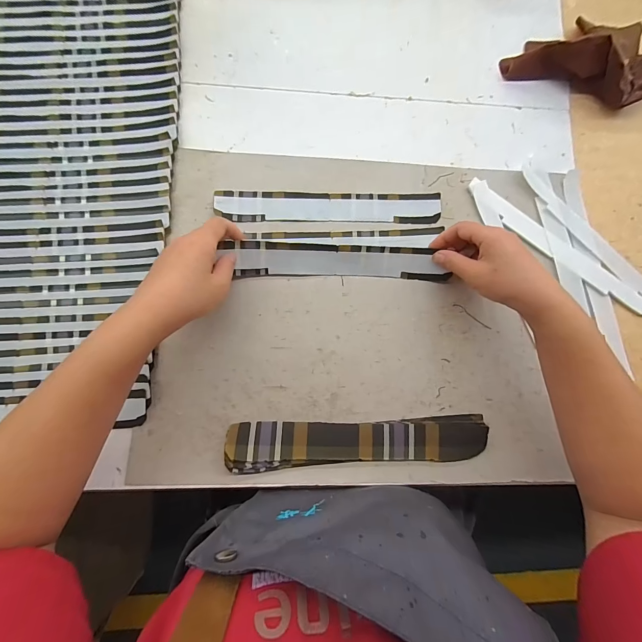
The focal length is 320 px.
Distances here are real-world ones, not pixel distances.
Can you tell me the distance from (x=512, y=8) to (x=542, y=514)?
0.738 m

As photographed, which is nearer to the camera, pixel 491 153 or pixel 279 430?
pixel 279 430

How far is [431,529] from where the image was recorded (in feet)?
0.772

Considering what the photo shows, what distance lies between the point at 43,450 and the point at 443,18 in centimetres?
62.8

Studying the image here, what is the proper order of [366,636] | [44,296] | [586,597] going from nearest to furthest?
[366,636] → [586,597] → [44,296]

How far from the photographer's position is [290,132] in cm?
38.4

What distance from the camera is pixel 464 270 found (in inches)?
12.45

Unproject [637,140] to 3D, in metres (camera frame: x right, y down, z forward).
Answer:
(0.413, -0.235, 0.416)

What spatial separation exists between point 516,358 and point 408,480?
0.183m

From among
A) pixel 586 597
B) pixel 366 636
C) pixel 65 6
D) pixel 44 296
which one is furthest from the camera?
pixel 65 6

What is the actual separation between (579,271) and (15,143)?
65.6 cm

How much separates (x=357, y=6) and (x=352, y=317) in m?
0.405

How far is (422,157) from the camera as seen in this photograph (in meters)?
0.389

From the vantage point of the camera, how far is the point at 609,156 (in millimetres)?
410

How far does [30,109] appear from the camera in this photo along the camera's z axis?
1.159 feet

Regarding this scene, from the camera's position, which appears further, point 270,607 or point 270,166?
point 270,166

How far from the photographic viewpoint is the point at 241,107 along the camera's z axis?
1.253 ft

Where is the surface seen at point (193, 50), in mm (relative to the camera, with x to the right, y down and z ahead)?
(-153, -325, 383)

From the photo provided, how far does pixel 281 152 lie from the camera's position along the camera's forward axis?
1.250ft

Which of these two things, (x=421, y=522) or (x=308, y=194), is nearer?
(x=421, y=522)

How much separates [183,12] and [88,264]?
0.324 m

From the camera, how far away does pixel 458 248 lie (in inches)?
13.83

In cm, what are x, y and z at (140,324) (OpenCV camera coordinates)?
(-13.6, 0.2, 24.0)
